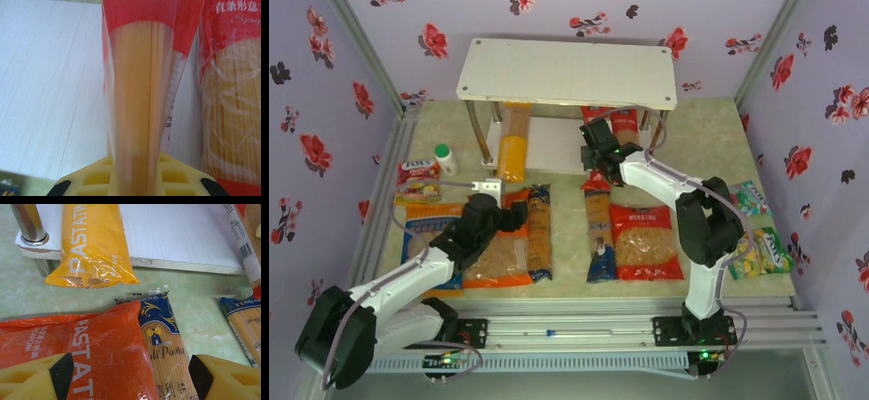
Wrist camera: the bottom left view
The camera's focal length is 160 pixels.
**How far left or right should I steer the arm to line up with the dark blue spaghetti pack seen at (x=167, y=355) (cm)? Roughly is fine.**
4 cm right, approximately.

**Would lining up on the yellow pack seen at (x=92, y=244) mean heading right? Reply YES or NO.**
NO

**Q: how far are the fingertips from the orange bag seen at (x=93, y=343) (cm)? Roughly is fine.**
About 7 cm straight-line.

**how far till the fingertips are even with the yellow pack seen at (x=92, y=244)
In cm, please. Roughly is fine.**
The yellow pack seen at (x=92, y=244) is 10 cm ahead.

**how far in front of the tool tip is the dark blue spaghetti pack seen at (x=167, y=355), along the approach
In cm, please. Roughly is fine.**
Approx. 6 cm.

